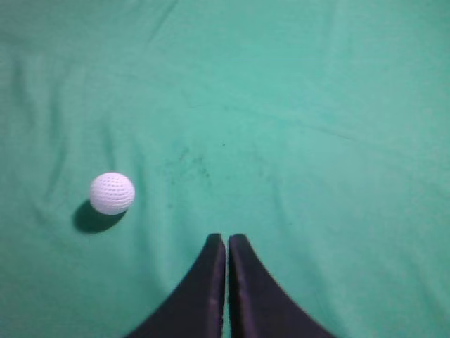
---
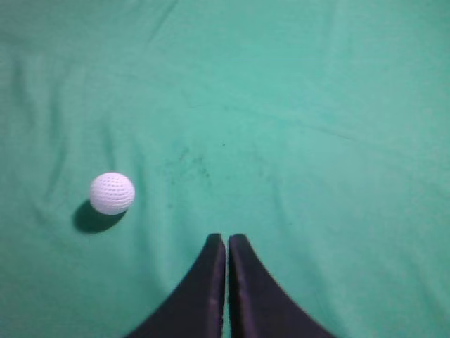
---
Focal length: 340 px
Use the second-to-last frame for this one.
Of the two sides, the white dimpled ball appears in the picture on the left.
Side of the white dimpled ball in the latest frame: left.
